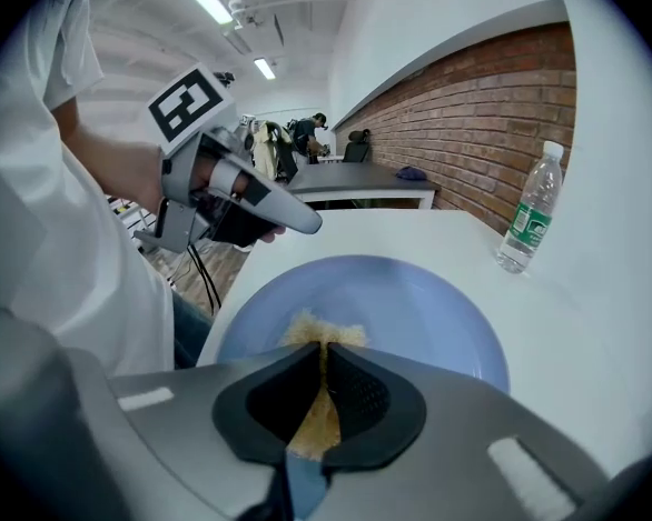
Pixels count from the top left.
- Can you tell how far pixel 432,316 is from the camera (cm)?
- 15.6 cm
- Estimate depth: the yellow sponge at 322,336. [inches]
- 4.6 in
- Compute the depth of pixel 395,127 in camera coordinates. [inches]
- 41.9 in
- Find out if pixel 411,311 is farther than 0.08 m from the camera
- yes
